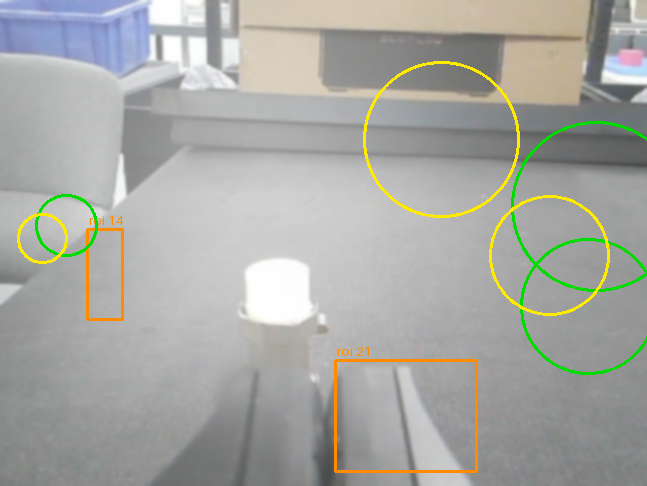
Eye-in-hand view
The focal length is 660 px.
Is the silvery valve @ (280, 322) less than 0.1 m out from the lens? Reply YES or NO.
NO
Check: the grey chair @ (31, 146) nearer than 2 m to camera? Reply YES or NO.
YES
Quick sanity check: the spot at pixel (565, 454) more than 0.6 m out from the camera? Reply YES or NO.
NO
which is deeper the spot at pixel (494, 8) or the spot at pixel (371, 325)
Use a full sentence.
Of the spot at pixel (494, 8) and the spot at pixel (371, 325), the one sitting further away is the spot at pixel (494, 8).
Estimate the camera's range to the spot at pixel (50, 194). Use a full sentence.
Seen from the camera, the spot at pixel (50, 194) lies at a depth of 1.133 m.
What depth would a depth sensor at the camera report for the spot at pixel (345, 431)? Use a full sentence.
From where the picture was taken, the spot at pixel (345, 431) is about 0.088 m away.
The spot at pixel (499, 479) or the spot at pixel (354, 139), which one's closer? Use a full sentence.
Weighing the spot at pixel (354, 139) against the spot at pixel (499, 479) for camera distance, the nearer is the spot at pixel (499, 479).
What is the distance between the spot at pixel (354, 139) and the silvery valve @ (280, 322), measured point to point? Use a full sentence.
Measured in 3D, the distance from the spot at pixel (354, 139) to the silvery valve @ (280, 322) is 0.604 m.
